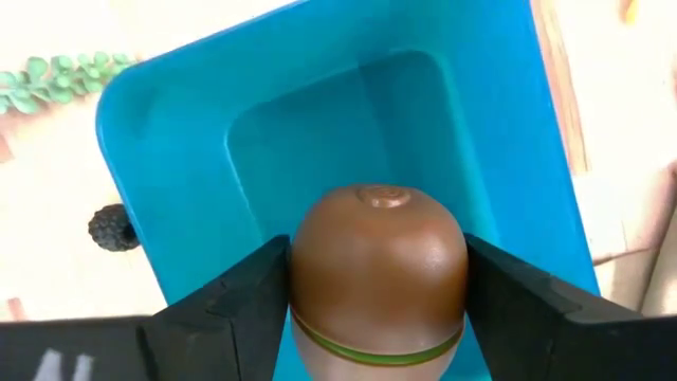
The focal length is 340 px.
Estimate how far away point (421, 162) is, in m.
0.16
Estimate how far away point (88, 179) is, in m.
0.17
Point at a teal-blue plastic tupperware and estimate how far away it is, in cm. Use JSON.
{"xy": [318, 118], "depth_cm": 15.9}
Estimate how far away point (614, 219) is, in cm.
15.9
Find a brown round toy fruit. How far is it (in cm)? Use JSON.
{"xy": [378, 277], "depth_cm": 7.9}
